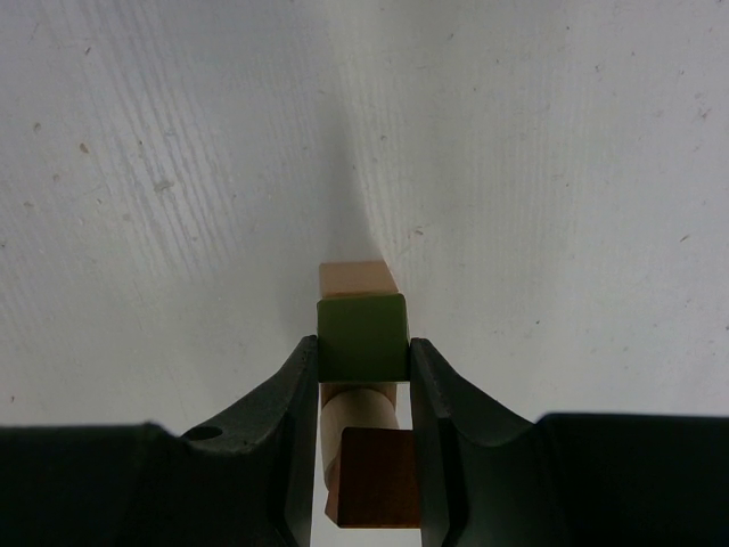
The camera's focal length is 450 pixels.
Give the depth of the surface at column 244, row 229 relative to the camera. Measure in centimetres. Number only. -> 18
Find the distance between the olive-green block near column 361, row 331 and the camera. Measure in centimetres. Number only. -> 14
Say which is more distant from the camera: the surface at column 245, row 172 or the surface at column 559, row 364. -> surface at column 559, row 364
Need the farther of the surface at column 71, row 271 and the surface at column 603, row 324 from the camera. -> surface at column 603, row 324
Between the olive-green block near column 361, row 331 and the surface at column 559, row 364, what's the distance, in centimetres? Number only. -> 14
